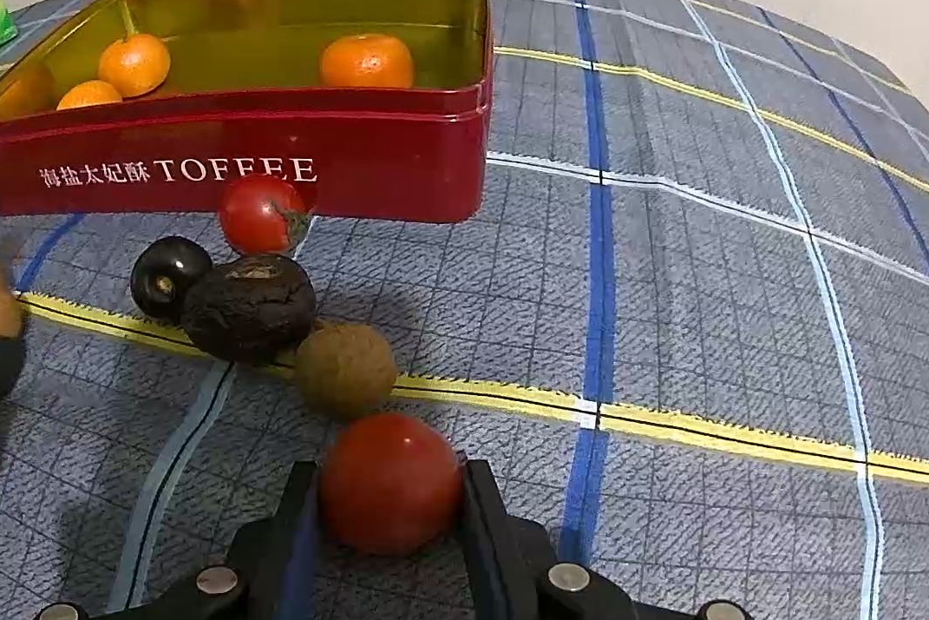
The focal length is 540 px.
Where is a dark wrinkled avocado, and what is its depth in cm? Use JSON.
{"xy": [248, 311], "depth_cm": 13.2}
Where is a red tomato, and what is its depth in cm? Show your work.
Location: (392, 479)
Edges: (319, 483), (461, 483)
Apparent size = 461 - 319 = 142 px
Actual size ≈ 3.0 cm
Distance = focal length · actual size / apparent size = 540 · 3.0 / 142 = 11.4 cm
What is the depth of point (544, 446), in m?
0.135
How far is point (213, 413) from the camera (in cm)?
14.4
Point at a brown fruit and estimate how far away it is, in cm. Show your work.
Location: (344, 366)
Edges: (294, 371), (396, 371)
Apparent size = 396 - 294 = 102 px
Actual size ≈ 2.6 cm
Distance = focal length · actual size / apparent size = 540 · 2.6 / 102 = 13.8 cm
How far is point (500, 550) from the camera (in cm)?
8.6
